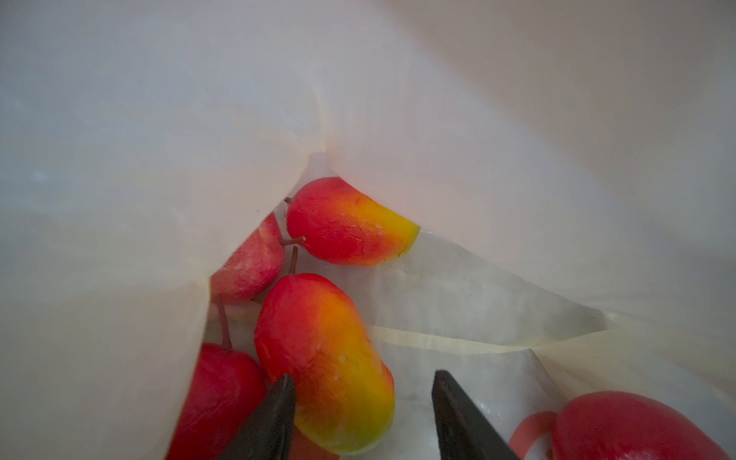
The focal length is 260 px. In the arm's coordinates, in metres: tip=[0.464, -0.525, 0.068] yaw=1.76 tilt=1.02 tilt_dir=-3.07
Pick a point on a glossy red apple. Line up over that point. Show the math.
Glossy red apple: pixel (609, 425)
Where the gripper would land: (358, 387)
Gap right in the picture ≈ 0.109 m
Gap up in the picture ≈ -0.014 m
Picture right, in the arm's axes = (cos(yaw), sin(yaw)) = (cos(1.76), sin(1.76)) = (-0.188, 0.982)
Picture up, in the arm's axes = (-sin(yaw), cos(yaw)) = (-0.982, -0.188)
Move = gap right · picture right + gap up · picture up = 0.109 · (-0.188, 0.982) + (-0.014) · (-0.982, -0.188) = (-0.007, 0.110) m
Target = tip + move = (0.464, -0.525) + (-0.007, 0.110) = (0.457, -0.415) m
Distance to move = √((-0.007)² + 0.110²) = 0.110 m
Already lined up (within 0.02 m)? 0.110 ≥ 0.02, so no
